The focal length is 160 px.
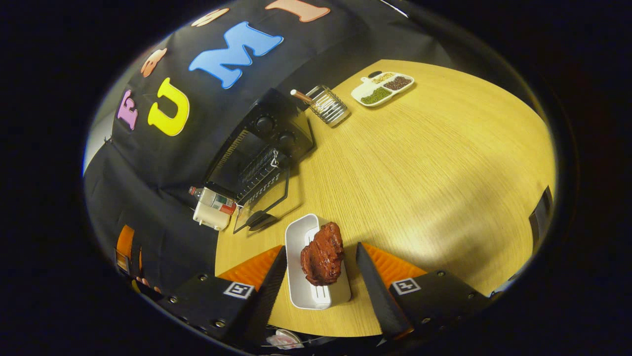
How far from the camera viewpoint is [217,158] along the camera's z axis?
1.170 ft

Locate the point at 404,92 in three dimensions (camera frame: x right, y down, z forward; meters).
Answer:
(0.189, -0.220, 0.258)

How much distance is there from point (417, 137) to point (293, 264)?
279 mm

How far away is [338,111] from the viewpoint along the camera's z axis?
35.0 cm

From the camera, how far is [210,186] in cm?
41.1

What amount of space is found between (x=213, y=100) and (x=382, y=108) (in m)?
0.668

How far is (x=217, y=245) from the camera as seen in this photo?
0.618 metres

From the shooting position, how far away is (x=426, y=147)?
0.181 metres

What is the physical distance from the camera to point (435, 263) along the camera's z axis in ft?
0.350

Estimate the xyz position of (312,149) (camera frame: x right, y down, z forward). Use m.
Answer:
(-0.015, -0.093, 0.400)

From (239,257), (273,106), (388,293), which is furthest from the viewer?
(239,257)

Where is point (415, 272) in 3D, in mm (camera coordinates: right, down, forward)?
(68, 72, 77)

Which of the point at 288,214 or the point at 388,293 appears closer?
the point at 388,293

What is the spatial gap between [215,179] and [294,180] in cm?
26.0

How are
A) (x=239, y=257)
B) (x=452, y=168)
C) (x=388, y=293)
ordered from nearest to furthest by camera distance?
(x=388, y=293)
(x=452, y=168)
(x=239, y=257)

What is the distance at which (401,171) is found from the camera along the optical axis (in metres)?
0.195

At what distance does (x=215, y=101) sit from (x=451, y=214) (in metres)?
0.824

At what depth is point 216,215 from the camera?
1.872ft

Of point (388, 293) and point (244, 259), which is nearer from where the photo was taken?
point (388, 293)

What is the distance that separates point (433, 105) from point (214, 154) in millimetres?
905

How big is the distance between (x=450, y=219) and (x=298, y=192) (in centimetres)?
29.2

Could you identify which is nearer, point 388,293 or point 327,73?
point 388,293

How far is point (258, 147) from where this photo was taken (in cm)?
52.1
